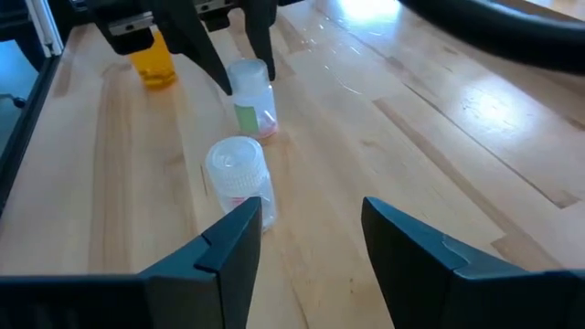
est. distance the surface at (293,155) to the surface at (71,85) (cm) = 31
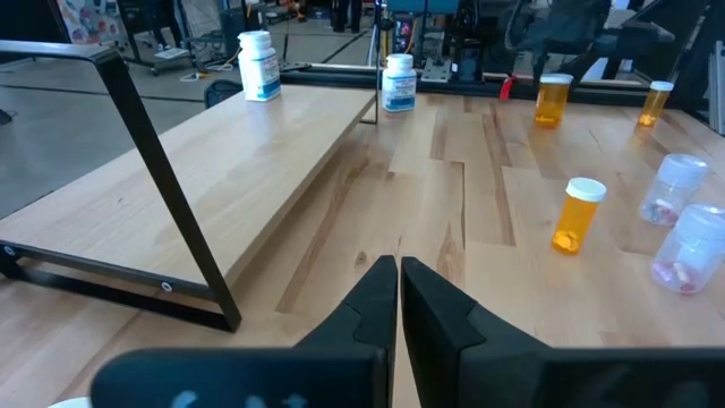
est. distance the surface at (25,26) to the surface at (335,368) (cm) = 427
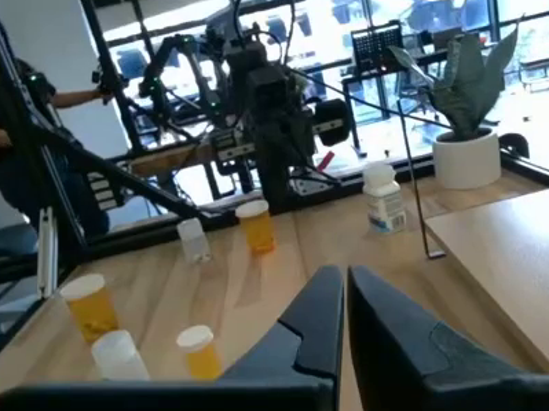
est. distance the surface at (451,267) to the surface at (105,406) (cm) = 49
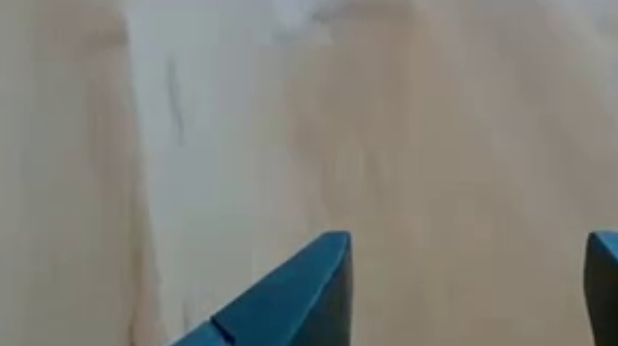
est. distance the surface at (364,3) to the surface at (236,43) (cm) = 4
